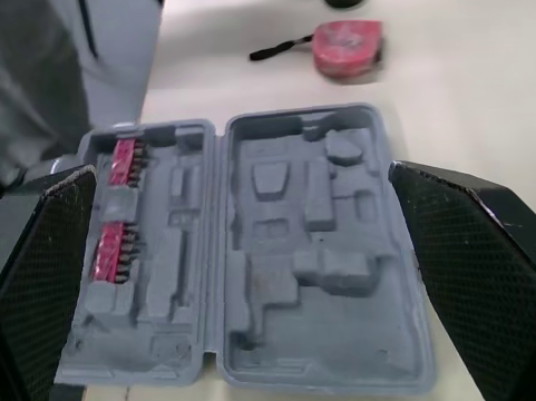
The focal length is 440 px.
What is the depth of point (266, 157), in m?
0.346
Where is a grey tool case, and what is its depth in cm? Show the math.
Pixel: (273, 264)
Opposite edges: (245, 385), (249, 115)
Apparent span = √((249 - 245)² + (385 - 115)²) = 270 px
Actual span ≈ 19.4 cm
Depth = focal length × actual span / apparent span = 440 × 19.4 / 270 = 31.6 cm
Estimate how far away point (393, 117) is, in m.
0.348
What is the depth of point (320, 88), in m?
0.381
